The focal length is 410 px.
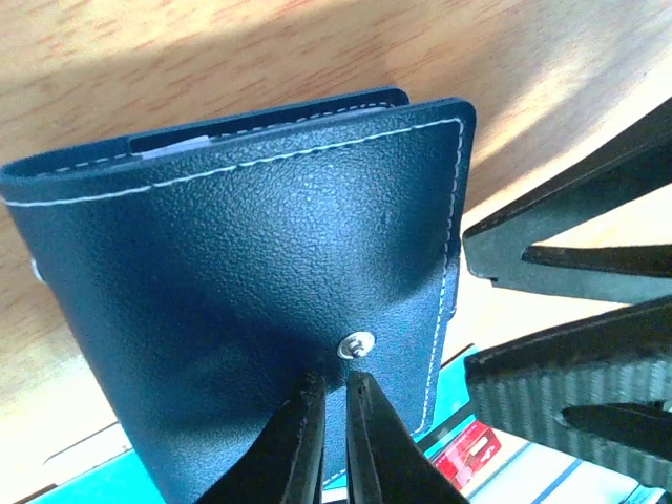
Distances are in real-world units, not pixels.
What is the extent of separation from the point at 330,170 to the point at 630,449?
67mm

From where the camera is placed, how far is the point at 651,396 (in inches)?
2.24

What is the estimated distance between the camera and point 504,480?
0.844 ft

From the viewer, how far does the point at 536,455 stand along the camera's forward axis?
26.7 centimetres

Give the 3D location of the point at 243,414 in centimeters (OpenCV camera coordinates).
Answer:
(-1.9, 3.6, 8.9)

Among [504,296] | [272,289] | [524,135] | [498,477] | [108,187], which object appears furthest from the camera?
[498,477]

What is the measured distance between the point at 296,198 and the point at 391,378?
0.195 ft

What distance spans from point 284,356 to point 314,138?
46 mm

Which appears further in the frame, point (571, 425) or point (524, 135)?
point (524, 135)

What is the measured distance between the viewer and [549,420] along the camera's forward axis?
0.07m

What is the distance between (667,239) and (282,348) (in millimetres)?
231

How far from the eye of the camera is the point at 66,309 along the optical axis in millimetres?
65

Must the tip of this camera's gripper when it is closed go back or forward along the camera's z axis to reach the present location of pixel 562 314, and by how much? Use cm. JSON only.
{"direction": "forward", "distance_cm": 9.4}

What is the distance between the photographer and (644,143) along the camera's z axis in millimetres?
85

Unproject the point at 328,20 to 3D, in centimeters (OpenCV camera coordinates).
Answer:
(-0.1, -4.3, 7.7)

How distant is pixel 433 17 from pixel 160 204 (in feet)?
0.23

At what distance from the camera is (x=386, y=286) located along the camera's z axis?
0.288 feet

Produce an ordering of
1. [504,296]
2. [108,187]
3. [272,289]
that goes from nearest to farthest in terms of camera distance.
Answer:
[108,187]
[272,289]
[504,296]

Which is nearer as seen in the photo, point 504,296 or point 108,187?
point 108,187

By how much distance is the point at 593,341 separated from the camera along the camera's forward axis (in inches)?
2.41

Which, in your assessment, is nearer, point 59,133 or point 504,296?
point 59,133

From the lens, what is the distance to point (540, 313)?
0.583 ft

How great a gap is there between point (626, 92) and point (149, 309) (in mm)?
159

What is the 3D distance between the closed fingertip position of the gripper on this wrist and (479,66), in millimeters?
86

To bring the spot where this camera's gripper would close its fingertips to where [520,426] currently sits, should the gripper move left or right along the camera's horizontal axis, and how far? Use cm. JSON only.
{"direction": "right", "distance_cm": 3.3}

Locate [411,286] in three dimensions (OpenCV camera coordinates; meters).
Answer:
(0.017, 0.008, 0.091)

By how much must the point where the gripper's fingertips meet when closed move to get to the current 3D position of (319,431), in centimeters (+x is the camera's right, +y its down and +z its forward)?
(-0.3, -0.1, -2.1)
